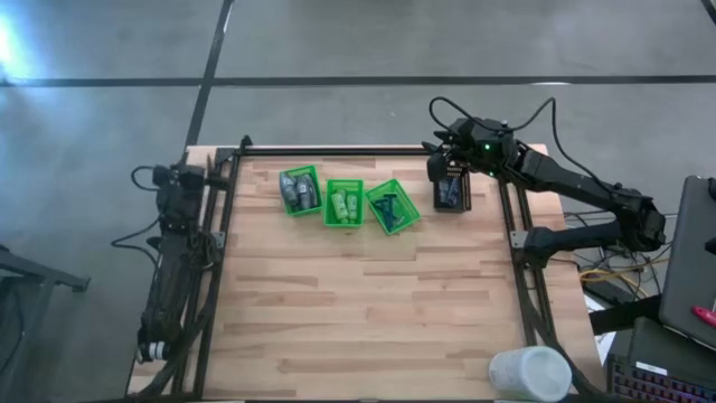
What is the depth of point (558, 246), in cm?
86.1
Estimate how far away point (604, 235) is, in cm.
75.0
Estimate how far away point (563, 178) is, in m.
0.69
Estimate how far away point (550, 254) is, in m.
0.89
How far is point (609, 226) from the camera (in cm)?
75.4
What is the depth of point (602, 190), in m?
0.67
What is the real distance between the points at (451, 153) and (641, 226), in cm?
38.0
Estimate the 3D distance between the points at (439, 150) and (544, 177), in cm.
22.4
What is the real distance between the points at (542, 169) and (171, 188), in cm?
80.1
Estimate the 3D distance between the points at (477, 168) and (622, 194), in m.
0.27
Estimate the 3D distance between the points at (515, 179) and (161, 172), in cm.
82.6
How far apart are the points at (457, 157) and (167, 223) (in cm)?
69.6
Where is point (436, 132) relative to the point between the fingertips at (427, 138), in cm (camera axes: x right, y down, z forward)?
2.1, -1.3, -0.3
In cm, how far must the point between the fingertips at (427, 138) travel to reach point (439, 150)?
8.2
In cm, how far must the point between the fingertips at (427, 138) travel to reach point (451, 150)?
9.0
